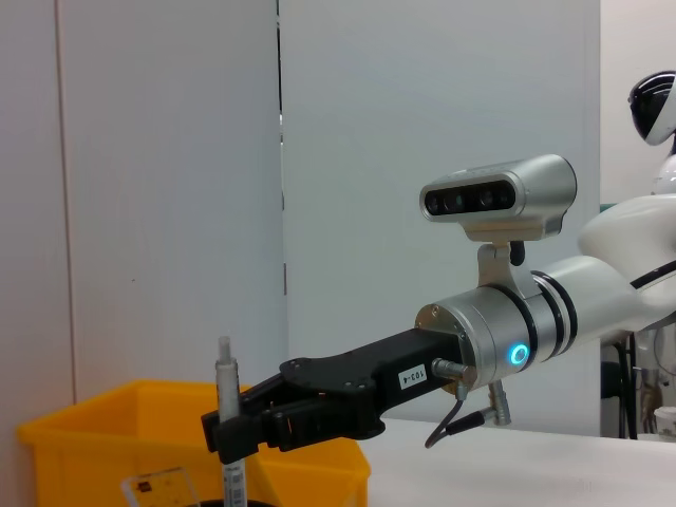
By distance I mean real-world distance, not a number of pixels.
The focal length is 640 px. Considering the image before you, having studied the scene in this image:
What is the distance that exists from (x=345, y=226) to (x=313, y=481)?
1.329 ft

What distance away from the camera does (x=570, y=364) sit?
0.79 m

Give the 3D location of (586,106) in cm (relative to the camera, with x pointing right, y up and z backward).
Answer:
(30.1, 17.7, -76.4)

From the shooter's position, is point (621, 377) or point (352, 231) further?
point (621, 377)

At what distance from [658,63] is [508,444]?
2242mm

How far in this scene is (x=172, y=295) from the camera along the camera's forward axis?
0.63m

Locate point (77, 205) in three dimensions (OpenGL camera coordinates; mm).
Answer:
(-199, 40, -510)

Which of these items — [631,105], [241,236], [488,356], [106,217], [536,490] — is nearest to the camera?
[488,356]

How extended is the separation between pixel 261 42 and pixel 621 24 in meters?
2.24

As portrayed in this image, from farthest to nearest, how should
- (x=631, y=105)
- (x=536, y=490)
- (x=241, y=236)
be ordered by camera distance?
(x=631, y=105), (x=241, y=236), (x=536, y=490)

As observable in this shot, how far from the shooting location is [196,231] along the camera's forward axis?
67.5 centimetres

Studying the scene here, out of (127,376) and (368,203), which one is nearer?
(127,376)

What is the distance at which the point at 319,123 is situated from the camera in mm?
854

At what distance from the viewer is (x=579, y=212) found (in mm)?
776

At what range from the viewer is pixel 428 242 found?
2.713 ft

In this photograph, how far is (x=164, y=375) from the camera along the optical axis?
61.9cm

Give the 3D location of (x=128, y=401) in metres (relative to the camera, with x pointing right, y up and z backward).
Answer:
(-0.171, -0.123, -0.548)

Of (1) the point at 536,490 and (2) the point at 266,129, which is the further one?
(2) the point at 266,129

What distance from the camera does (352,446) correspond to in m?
0.52

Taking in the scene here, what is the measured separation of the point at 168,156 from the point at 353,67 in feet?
1.04

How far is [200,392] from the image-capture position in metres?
0.55

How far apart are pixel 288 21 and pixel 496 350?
630mm

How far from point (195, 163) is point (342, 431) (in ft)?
1.38
